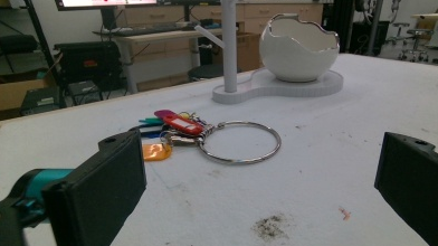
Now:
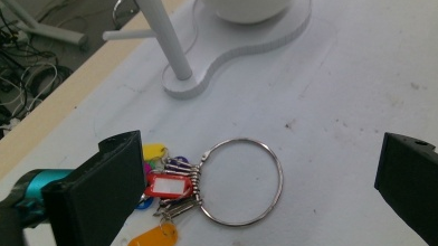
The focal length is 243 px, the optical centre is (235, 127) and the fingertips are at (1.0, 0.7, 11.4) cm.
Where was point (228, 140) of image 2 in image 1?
[245, 121]
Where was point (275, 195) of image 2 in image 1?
[268, 155]
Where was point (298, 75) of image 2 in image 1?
[319, 109]
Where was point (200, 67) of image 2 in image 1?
[244, 89]
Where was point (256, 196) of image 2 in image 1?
[250, 151]
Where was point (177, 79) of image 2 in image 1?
[223, 91]
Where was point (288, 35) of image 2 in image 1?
[318, 88]
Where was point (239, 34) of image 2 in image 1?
[281, 84]
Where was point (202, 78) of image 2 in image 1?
[242, 92]
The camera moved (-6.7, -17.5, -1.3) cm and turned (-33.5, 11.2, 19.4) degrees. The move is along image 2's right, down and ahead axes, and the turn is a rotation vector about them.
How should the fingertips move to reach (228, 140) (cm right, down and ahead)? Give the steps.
Same point in image 1: (245, 121)
Lens distortion: small
Without the rotation = (245, 121) rotated by (33.5, -11.2, -19.4) degrees = (162, -36)
Shift in y = -36 − 140 = -176 px
Pixels from centre = -36 − 127 = -163 px
Depth = (focal length × move down − pixels from centre × move ahead) ÷ shift = (243 × (-17.5) − (-163) × (-1.3)) ÷ (-176) = (-4252.5 − 211.9) ÷ (-176) = -4464.4 ÷ (-176) = 25.4 cm
Right of the camera = (x − centre x) × depth ÷ focal length = (228 − 235) × 25.4 ÷ 243 = -0.7 cm
Down from the camera = (y − centre y) × depth ÷ focal length = (140 − 127) × 25.4 ÷ 243 = 1.4 cm
Offset = (right, down, depth) − fingertips = (-0.7, 1.4, 25.4) − (1.0, 0.7, 11.4) = (-1.7, 0.7, 14.0) cm
Between the fingers? no
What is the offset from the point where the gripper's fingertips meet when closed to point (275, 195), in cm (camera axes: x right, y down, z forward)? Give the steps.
Same point in image 1: (268, 155)
Lens distortion: small
Without the rotation = (268, 155) rotated by (33.5, -11.2, -19.4) degrees = (203, 1)
Shift in y = 1 − 195 = -194 px
Pixels from centre = 1 − 127 = -126 px
Depth = (focal length × move down − pixels from centre × move ahead) ÷ shift = (243 × (-17.5) − (-126) × (-1.3)) ÷ (-194) = (-4252.5 − 163.8) ÷ (-194) = -4416.3 ÷ (-194) = 22.8 cm
Right of the camera = (x − centre x) × depth ÷ focal length = (275 − 235) × 22.8 ÷ 243 = 3.8 cm
Down from the camera = (y − centre y) × depth ÷ focal length = (195 − 127) × 22.8 ÷ 243 = 6.4 cm
Offset = (right, down, depth) − fingertips = (3.8, 6.4, 22.8) − (1.0, 0.7, 11.4) = (2.8, 5.7, 11.4) cm
Between the fingers? no
